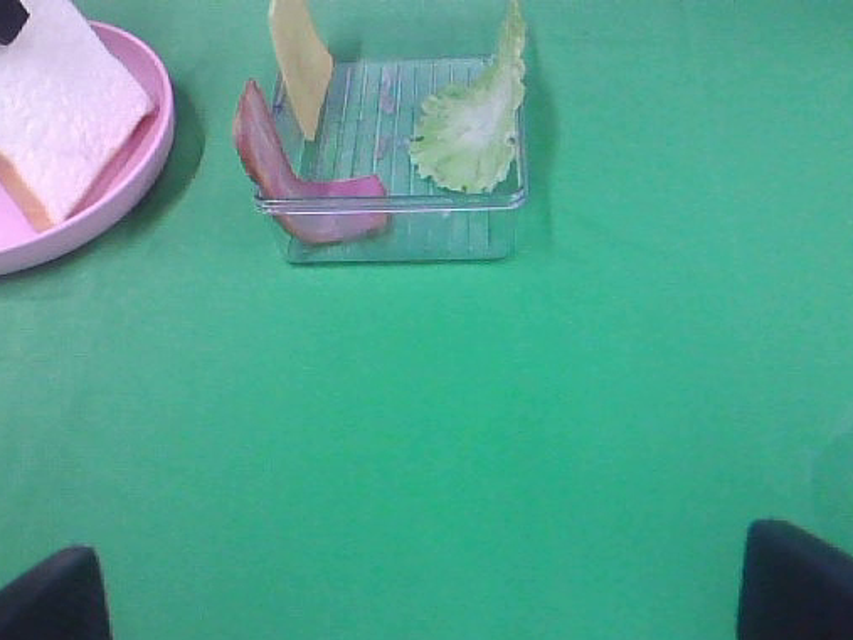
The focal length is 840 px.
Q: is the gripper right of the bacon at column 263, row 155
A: Yes.
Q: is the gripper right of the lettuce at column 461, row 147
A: No.
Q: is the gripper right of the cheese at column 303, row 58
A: Yes.
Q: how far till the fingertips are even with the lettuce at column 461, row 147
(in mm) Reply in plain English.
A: The gripper's remaining advance to be level with the lettuce at column 461, row 147 is 394 mm.
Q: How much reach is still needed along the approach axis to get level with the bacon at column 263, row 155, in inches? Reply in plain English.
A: The remaining forward travel before the fingers are even with the bacon at column 263, row 155 is 12.4 in.
